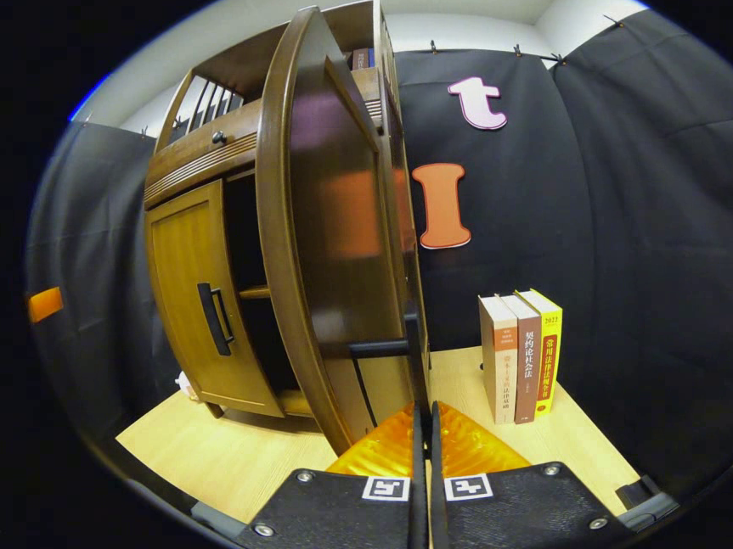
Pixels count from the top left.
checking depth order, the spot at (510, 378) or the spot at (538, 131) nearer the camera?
spot at (510, 378)
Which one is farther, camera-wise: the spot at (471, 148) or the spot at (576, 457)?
spot at (471, 148)
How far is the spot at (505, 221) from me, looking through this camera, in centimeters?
82.1
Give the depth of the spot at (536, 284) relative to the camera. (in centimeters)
82.0
